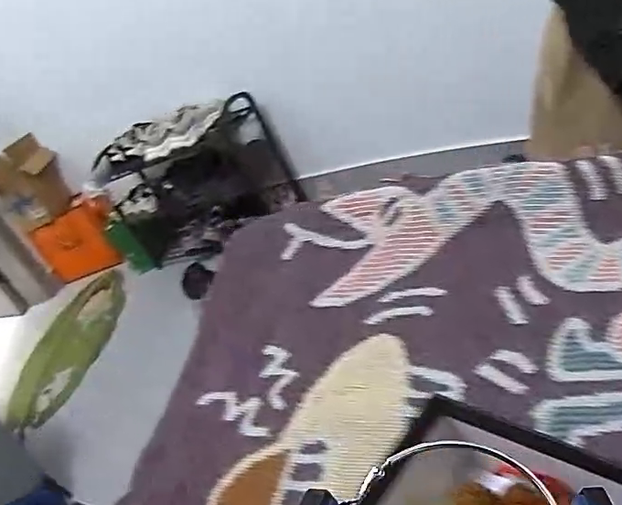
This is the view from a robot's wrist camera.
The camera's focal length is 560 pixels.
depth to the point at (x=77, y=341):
2.14 m
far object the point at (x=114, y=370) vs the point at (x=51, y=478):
the point at (x=114, y=370)
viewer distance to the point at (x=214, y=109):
1.80 m
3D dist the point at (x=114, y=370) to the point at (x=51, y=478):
0.45 m
